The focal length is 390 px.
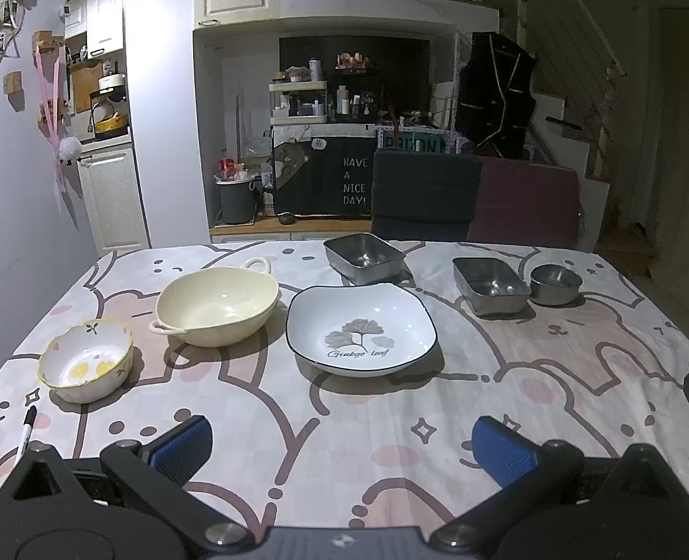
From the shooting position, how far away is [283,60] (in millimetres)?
2287

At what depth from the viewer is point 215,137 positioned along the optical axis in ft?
7.71

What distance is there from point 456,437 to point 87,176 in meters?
2.69

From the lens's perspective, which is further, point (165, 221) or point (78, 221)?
point (165, 221)

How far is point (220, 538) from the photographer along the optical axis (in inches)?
2.12

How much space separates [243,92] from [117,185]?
103.4cm

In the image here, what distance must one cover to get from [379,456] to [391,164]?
1166 mm

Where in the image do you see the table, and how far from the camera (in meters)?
(528,365), 0.488 meters

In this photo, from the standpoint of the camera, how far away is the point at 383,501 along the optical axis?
0.32 m

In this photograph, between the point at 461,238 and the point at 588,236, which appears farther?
the point at 588,236

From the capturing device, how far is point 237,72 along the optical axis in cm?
235.1

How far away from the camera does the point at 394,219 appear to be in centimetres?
147.1

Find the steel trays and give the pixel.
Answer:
[491, 286]

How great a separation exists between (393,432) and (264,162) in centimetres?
237.4

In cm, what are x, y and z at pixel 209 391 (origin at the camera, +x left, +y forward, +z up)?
(16.4, 44.3, -13.2)

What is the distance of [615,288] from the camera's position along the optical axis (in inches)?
27.24

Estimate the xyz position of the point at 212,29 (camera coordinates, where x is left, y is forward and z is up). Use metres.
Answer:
(0.739, 1.838, 1.466)

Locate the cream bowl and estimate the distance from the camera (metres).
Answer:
[217, 304], 0.610 metres

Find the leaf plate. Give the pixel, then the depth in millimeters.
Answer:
(362, 331), 556 millimeters

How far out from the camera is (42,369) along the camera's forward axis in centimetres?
40.7

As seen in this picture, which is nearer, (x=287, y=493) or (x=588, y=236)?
(x=287, y=493)
